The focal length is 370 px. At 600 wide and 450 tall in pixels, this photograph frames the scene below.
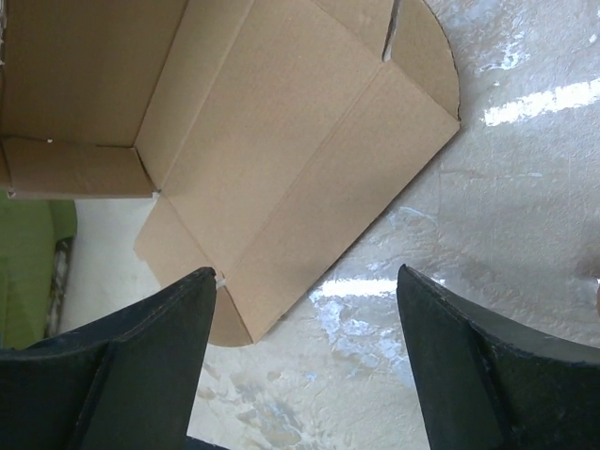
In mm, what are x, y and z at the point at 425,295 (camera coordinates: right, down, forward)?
(38, 21, 111)

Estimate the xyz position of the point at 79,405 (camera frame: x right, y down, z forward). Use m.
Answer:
(-0.037, 0.030, 0.062)

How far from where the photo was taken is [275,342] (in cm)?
24.1

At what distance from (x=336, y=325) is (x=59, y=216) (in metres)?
0.310

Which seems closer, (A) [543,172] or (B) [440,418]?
(B) [440,418]

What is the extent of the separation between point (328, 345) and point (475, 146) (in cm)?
13.3

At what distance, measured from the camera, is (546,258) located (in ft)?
0.475

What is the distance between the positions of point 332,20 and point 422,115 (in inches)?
2.73

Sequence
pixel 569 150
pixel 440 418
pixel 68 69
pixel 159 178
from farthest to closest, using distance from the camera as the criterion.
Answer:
pixel 159 178, pixel 68 69, pixel 569 150, pixel 440 418

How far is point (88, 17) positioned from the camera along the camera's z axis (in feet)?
0.706

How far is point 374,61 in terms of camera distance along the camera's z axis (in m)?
0.176

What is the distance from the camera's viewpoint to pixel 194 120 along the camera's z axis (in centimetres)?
25.8

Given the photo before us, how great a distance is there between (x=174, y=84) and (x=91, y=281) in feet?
0.775

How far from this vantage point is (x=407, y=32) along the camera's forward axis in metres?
0.165

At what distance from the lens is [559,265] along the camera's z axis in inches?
5.61

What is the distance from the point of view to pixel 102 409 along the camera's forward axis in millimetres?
68

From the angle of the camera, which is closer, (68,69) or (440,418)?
(440,418)

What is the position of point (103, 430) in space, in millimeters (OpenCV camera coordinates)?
(-37, 39, 70)

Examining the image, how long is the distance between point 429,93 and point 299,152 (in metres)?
0.076

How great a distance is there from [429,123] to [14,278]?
391 millimetres

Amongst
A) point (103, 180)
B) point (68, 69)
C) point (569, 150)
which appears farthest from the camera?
point (103, 180)

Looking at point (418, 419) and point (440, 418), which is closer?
point (440, 418)

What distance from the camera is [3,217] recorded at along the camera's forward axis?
32.6 cm
